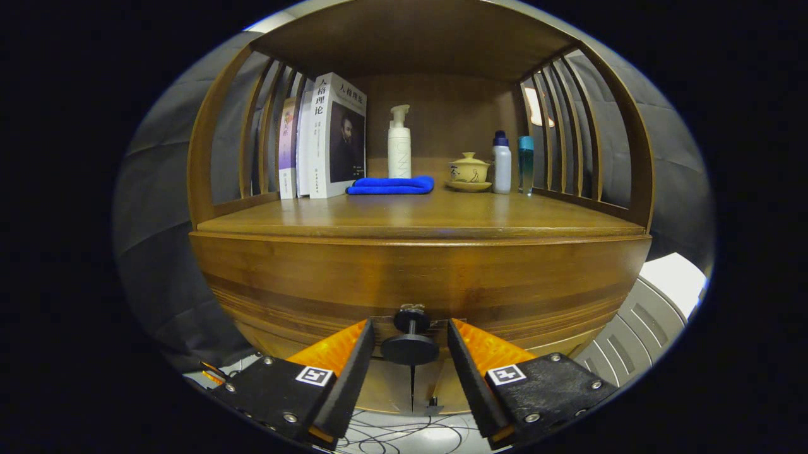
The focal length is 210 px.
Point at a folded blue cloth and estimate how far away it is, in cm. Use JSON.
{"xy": [391, 185], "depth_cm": 32.4}
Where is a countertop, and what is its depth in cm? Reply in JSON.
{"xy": [416, 217], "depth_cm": 15.9}
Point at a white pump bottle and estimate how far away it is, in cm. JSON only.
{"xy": [399, 145], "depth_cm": 34.5}
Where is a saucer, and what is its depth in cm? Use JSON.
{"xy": [469, 188], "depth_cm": 34.3}
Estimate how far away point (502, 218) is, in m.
0.155
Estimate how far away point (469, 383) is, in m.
0.066
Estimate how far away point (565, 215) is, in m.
0.169
